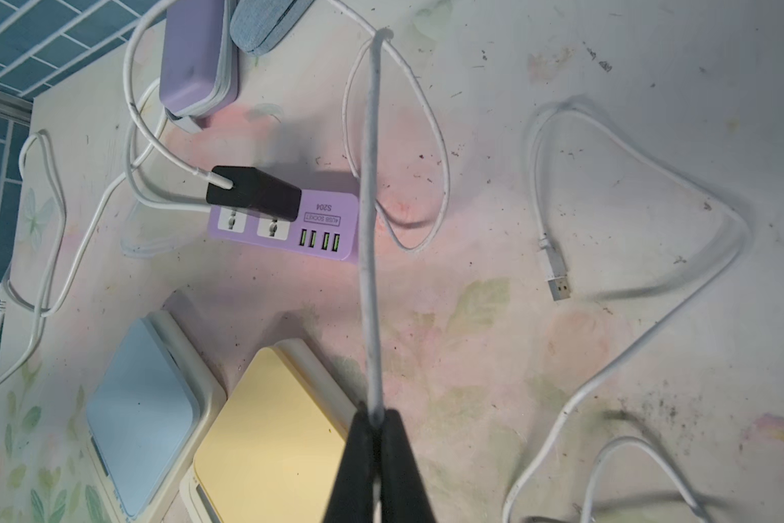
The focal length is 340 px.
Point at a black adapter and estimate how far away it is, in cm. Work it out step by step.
Location: (264, 194)
Endpoints: (250, 210), (259, 170)
Apparent size = sqrt((259 - 250)^2 + (210 - 170)^2) = 41 px
Actual size: about 2.8 cm
Depth = focal length * actual size / apparent size = 340 * 2.8 / 41 = 23.2 cm
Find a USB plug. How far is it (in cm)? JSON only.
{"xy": [549, 258], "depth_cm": 22.6}
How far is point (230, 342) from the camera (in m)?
0.336
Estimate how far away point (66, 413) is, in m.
0.436
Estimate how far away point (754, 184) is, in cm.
19.0
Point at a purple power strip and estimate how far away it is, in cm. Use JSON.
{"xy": [321, 234], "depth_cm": 27.1}
